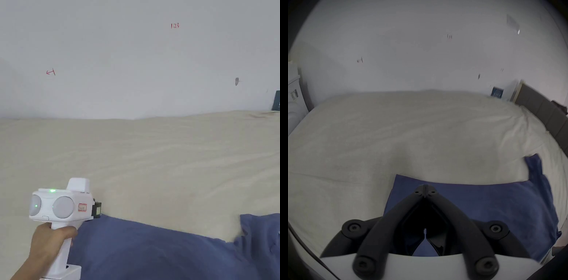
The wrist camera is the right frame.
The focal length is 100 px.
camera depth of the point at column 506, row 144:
35.3 centimetres
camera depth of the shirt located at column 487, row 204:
18.9 centimetres
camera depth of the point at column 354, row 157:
24.0 centimetres
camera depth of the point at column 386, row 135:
31.8 centimetres
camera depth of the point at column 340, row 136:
28.7 centimetres
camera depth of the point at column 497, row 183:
23.1 centimetres
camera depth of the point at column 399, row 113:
42.8 centimetres
